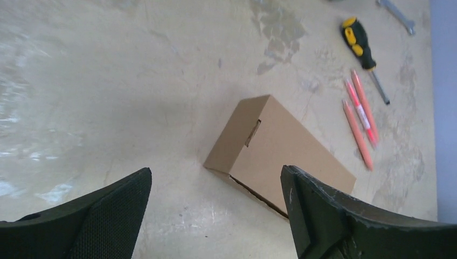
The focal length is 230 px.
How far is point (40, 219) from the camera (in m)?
0.07
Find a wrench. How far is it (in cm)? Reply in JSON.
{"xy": [397, 14], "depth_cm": 48.6}
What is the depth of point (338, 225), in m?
0.08
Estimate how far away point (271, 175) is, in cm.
22.9
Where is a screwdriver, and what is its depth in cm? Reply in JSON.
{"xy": [353, 31], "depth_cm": 36.3}
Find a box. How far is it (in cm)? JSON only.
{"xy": [265, 141], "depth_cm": 22.7}
